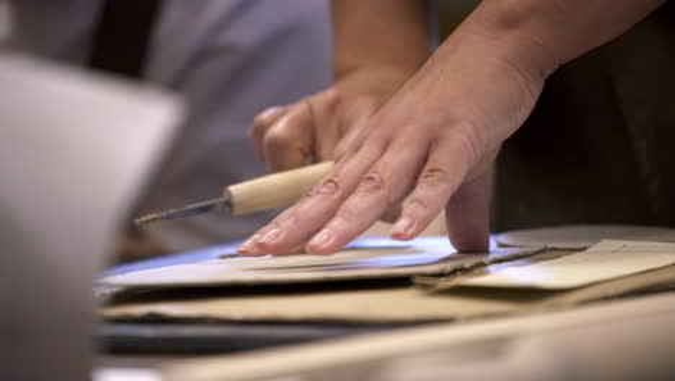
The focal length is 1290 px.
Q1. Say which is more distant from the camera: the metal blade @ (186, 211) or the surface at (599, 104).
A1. The surface at (599, 104).

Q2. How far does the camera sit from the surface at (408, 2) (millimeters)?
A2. 931mm.

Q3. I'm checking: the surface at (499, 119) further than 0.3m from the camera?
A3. Yes.

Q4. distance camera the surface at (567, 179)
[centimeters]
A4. 87.5cm.

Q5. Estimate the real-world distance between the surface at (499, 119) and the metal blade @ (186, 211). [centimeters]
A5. 18.3cm.

